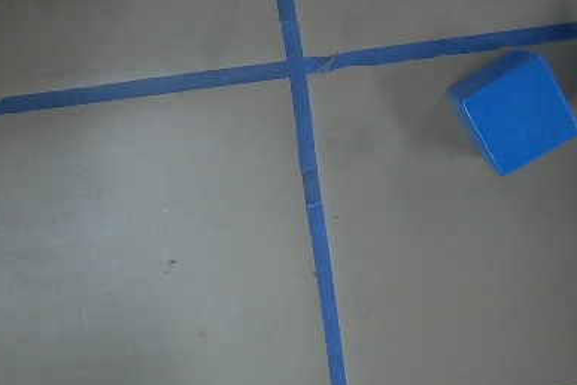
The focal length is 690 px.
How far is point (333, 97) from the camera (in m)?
0.412
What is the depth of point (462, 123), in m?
0.418
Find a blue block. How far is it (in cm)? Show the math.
Pixel: (512, 106)
Edges: (471, 134), (558, 85)
Span in the image = √((558 - 471)² + (134 - 85)²) = 100 px
True span ≈ 5.1 cm
Distance = focal length · true span / span in the image = 690 · 5.1 / 100 = 35.2 cm
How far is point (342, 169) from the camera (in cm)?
42.3
